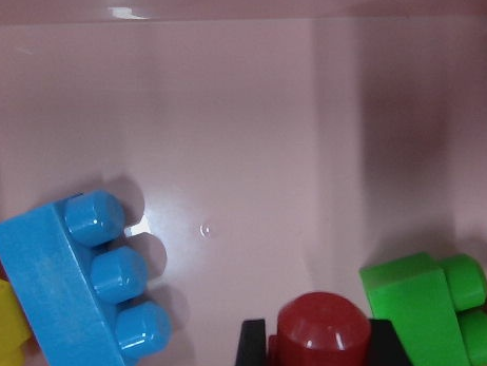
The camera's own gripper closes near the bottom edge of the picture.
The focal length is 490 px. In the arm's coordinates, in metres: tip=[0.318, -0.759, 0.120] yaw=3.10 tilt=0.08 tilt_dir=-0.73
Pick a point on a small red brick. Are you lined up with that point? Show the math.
Small red brick: at (323, 343)
Spot straight below the gripper: (317, 353)
Gap right in the picture: about 0.001 m
Gap up in the picture: about 0.017 m
Picture right, in the arm's axes = (cos(yaw), sin(yaw)) = (cos(3.10), sin(3.10)) = (-0.999, 0.042)
Picture up, in the arm's axes = (-sin(yaw), cos(yaw)) = (-0.042, -0.999)
Move = gap right * picture right + gap up * picture up = 0.001 * (-0.999, 0.042) + 0.017 * (-0.042, -0.999) = (-0.002, -0.017) m
Goal = tip + move = (0.318, -0.759) + (-0.002, -0.017) = (0.316, -0.776) m
Length of the move = sqrt((-0.002)^2 + (-0.017)^2) = 0.017 m
Lined up (within 0.02 m)? 0.017 < 0.02, so yes
